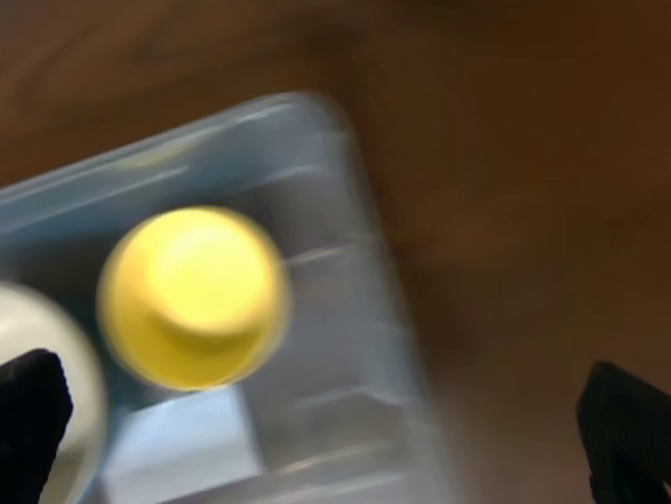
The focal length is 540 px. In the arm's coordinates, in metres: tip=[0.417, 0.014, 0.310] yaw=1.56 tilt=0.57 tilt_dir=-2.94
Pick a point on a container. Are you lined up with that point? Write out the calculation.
Container: pixel (260, 159)
Going straight down, the gripper lands at: (372, 302)
Gap right in the picture: about -0.076 m
Gap up in the picture: about 0.100 m
Picture right, in the arm's axes = (cos(yaw), sin(yaw)) = (cos(1.56), sin(1.56)) = (0.011, 1.000)
Picture up, in the arm's axes = (-sin(yaw), cos(yaw)) = (-1.000, 0.011)
Move = gap right * picture right + gap up * picture up = -0.076 * (0.011, 1.000) + 0.100 * (-1.000, 0.011) = (-0.101, -0.075) m
Target = tip + move = (0.417, 0.014) + (-0.101, -0.075) = (0.316, -0.061) m
Distance to move = sqrt((-0.101)^2 + (-0.075)^2) = 0.126 m
Lined up (within 0.02 m)? 0.126 >= 0.02, so no
